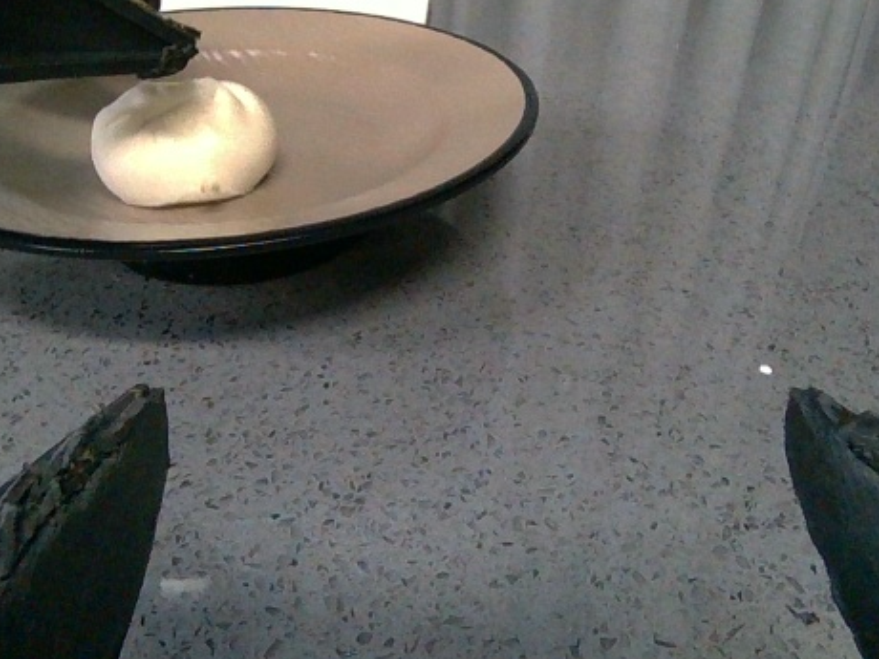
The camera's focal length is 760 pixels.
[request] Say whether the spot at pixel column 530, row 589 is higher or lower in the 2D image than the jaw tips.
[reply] Lower
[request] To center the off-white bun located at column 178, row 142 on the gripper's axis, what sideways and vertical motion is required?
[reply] Left by 3.0 inches / down by 0.9 inches
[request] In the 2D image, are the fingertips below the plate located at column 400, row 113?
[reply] Yes
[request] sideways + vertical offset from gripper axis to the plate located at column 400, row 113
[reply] Left by 0.3 inches / down by 1.6 inches
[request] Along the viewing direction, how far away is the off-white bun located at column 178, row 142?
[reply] 9.2 inches
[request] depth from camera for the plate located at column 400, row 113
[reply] 12.2 inches
